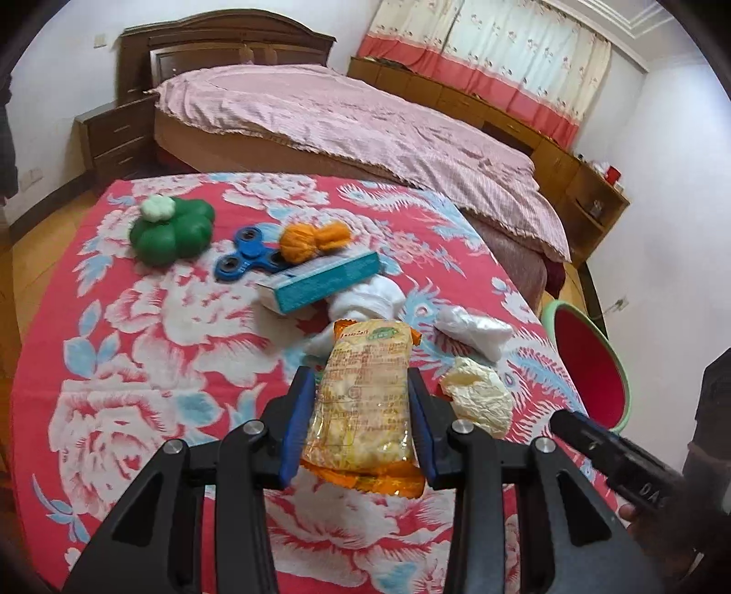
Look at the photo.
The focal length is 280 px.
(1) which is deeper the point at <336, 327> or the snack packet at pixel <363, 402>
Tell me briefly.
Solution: Probably the point at <336, 327>.
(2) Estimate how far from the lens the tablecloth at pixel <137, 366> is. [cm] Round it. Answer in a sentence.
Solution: It's roughly 15 cm from the lens.
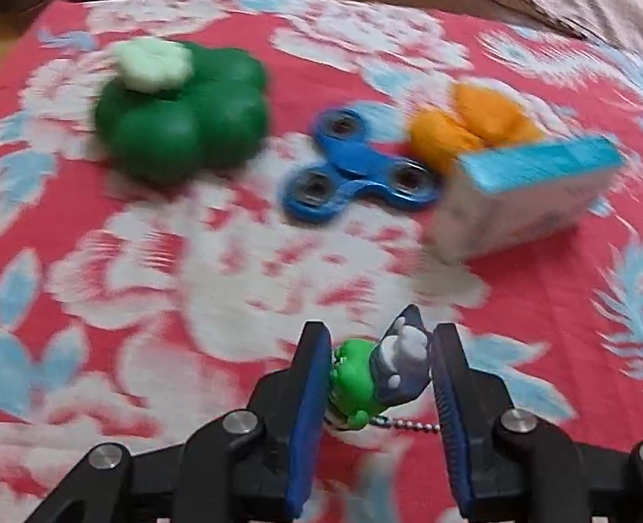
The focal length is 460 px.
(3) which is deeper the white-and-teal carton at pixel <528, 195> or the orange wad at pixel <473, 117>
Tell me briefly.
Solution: Probably the orange wad.
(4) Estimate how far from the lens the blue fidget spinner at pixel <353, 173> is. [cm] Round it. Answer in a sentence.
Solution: It's roughly 20 cm from the lens.
